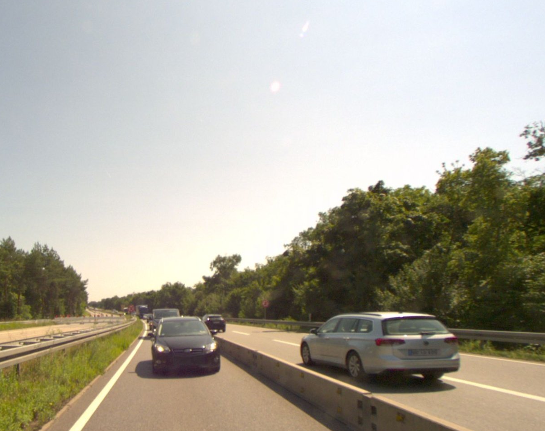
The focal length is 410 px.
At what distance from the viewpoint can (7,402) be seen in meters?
5.18

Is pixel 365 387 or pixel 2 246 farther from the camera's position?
pixel 2 246

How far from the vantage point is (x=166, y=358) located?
943 cm

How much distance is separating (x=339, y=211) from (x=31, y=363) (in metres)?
32.4

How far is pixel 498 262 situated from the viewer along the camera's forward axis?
73.9 feet

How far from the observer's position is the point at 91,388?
7.84m

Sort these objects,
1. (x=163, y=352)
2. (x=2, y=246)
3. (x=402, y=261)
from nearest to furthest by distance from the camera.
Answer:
(x=163, y=352), (x=402, y=261), (x=2, y=246)

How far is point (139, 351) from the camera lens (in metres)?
16.9

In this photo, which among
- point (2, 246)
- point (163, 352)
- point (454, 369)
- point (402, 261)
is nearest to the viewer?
point (454, 369)

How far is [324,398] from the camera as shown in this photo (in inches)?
234

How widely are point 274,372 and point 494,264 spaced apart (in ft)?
56.9

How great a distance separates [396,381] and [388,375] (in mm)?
199

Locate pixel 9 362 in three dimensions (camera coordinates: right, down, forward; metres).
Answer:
(-4.31, 2.31, 5.70)

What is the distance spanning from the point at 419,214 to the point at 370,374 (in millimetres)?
29093

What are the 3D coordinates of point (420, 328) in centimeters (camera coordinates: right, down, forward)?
(238, 193, 752)

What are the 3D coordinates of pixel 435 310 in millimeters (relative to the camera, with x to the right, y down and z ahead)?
(7832, 4946, 22947)

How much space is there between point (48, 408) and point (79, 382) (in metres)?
2.54

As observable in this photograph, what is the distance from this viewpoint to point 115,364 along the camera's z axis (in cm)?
1186

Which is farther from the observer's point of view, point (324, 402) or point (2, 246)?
point (2, 246)

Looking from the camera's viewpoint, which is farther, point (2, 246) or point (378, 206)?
point (2, 246)

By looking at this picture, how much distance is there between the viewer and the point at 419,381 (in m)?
7.00

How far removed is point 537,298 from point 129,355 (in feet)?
54.6

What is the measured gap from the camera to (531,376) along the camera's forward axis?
6.42m
